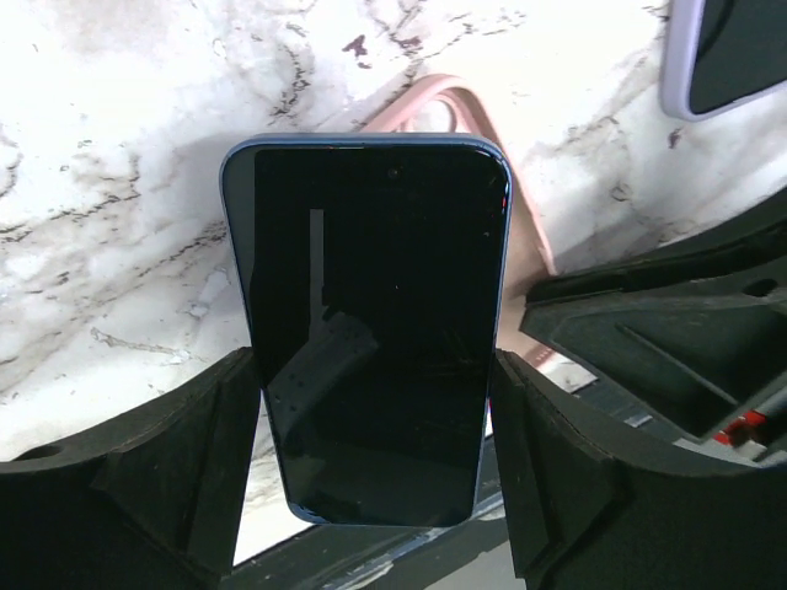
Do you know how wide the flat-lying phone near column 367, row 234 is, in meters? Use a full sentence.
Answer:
A gripper closing on the flat-lying phone near column 367, row 234 needs an opening of about 0.068 m.
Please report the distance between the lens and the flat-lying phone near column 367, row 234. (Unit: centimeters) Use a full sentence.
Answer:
From where the picture was taken, the flat-lying phone near column 367, row 234 is about 12.0 cm away.
